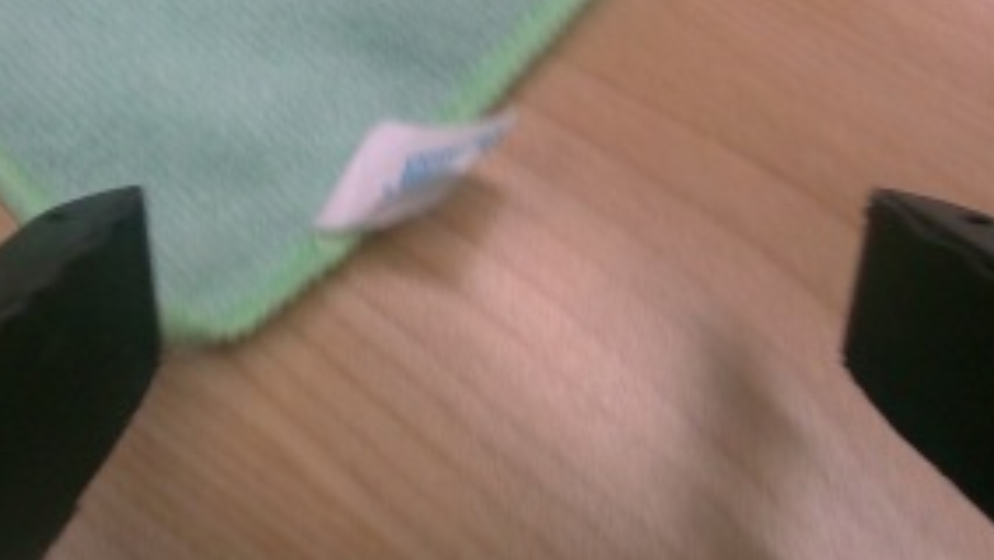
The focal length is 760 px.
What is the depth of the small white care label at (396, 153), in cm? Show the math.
True span ≈ 1.7 cm
Edges: (373, 130), (440, 197)
Apparent span = √((440 − 373)² + (197 − 130)²) = 95 px
Depth = focal length × true span / apparent span = 760 × 1.7 / 95 = 13.6 cm
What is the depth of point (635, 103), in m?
0.139
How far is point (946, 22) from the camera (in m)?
0.144
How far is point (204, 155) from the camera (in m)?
0.136
